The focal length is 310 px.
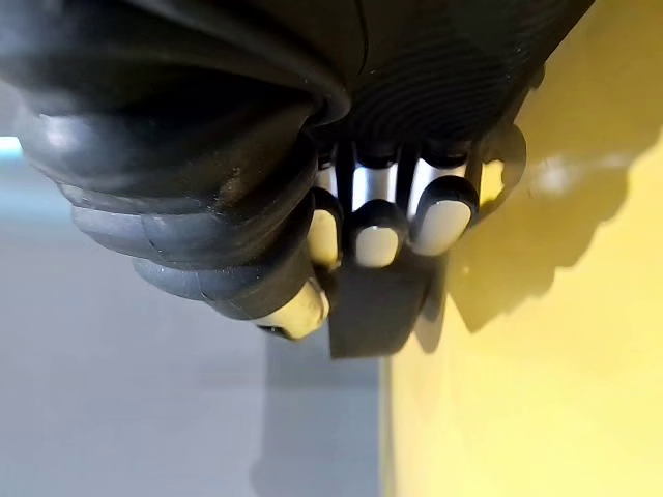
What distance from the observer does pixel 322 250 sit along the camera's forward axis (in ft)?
0.364

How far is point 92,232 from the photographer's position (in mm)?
67

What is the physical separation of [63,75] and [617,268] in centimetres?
15.8

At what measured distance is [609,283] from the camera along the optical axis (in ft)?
0.377

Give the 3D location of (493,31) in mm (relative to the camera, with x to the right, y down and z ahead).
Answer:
(38, -51, 70)

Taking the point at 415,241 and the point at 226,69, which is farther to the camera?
the point at 415,241

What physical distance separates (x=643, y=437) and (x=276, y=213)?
141mm

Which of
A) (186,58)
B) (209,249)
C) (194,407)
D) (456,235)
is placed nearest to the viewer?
(186,58)

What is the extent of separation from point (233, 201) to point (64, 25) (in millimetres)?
33

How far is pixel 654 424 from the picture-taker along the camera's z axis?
0.099 meters

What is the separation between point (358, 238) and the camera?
115mm

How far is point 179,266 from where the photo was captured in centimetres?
7.2

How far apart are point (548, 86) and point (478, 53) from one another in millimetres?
99

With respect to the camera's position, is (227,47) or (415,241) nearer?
(227,47)

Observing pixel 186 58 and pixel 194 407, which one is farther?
pixel 194 407

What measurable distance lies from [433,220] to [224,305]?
75mm

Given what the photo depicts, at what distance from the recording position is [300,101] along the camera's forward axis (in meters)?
0.062

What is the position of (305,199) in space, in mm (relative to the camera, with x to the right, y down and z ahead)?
(-5, -17, 84)

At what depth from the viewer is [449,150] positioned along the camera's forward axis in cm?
10.5

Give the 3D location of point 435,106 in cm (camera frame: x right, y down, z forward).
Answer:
(3.1, -4.3, 8.8)

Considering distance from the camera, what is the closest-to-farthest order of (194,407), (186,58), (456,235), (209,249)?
1. (186,58)
2. (209,249)
3. (456,235)
4. (194,407)

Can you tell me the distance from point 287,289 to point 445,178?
65mm

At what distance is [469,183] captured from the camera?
109mm
